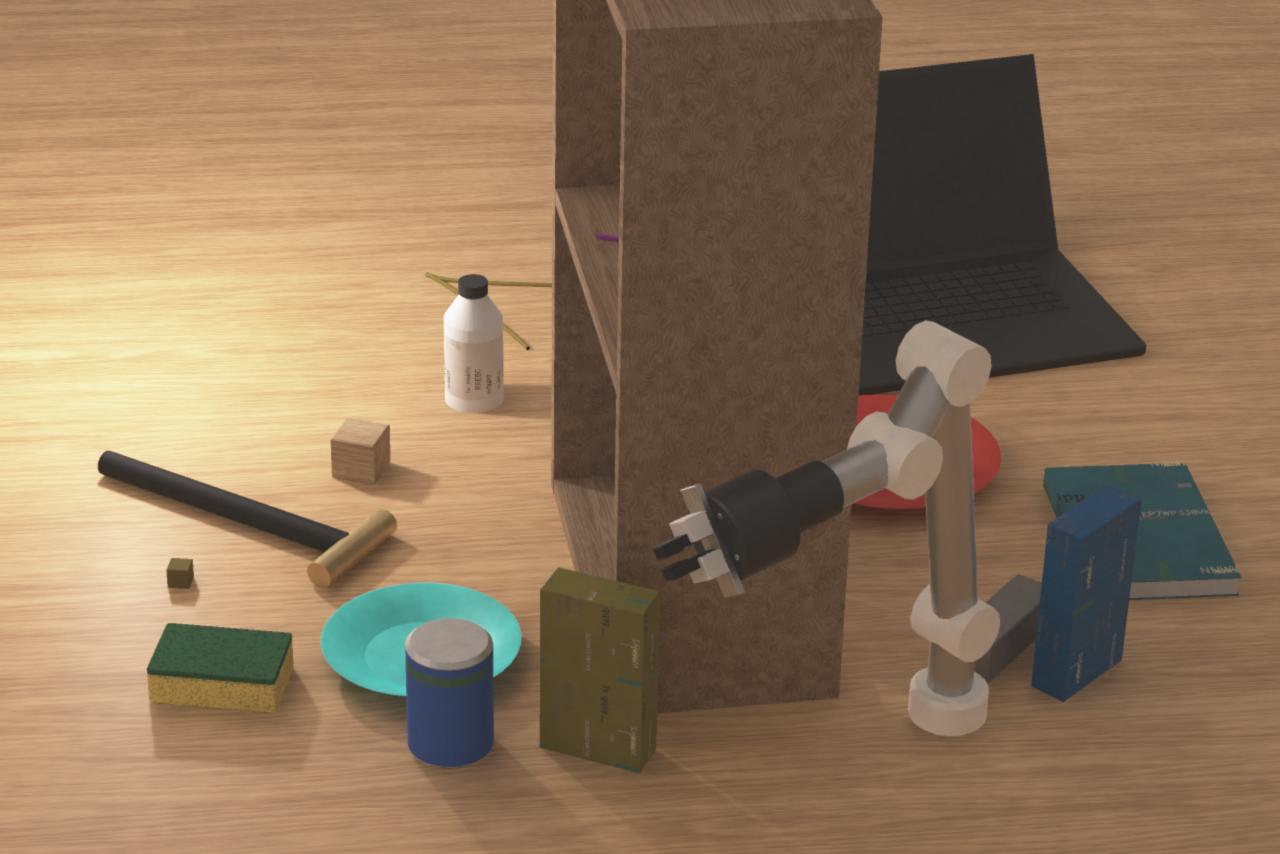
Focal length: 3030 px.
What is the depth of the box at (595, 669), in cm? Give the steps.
Actual span ≈ 10.0 cm
Edge pixels: (540, 668), (657, 672)
Span in pixels = √((657 − 540)² + (672 − 668)²) = 117 px
Distance from the camera = focal length × actual span ÷ span in pixels = 3030 × 10.0 ÷ 117 = 259.0 cm
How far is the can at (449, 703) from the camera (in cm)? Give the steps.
Actual span ≈ 12.7 cm
Edge pixels: (448, 618), (451, 768)
Span in pixels = √((451 − 448)² + (768 − 618)²) = 150 px
Distance from the camera = focal length × actual span ÷ span in pixels = 3030 × 12.7 ÷ 150 = 256.5 cm
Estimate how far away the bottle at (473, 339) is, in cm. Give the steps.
Actual span ≈ 14.5 cm
Edge pixels: (473, 274), (473, 412)
Span in pixels = 412 − 274 = 138 px
Distance from the camera = focal length × actual span ÷ span in pixels = 3030 × 14.5 ÷ 138 = 318.4 cm
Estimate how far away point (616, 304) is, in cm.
260.0
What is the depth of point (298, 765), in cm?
257.6
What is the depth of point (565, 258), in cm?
283.0
